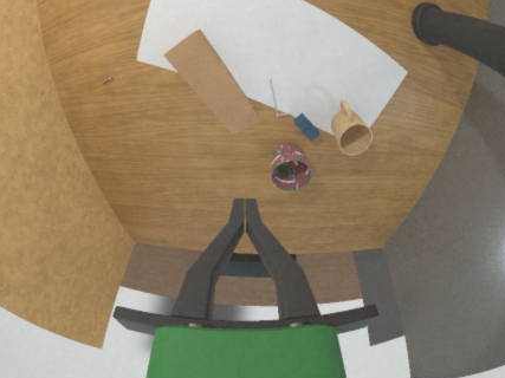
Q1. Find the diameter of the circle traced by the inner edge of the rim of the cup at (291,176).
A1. 8.0 centimeters

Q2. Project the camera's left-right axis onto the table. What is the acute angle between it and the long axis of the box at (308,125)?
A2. 45°

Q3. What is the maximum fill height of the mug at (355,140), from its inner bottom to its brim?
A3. 6.2 centimeters

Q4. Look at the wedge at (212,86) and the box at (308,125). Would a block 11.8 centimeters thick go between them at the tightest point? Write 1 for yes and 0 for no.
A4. 0

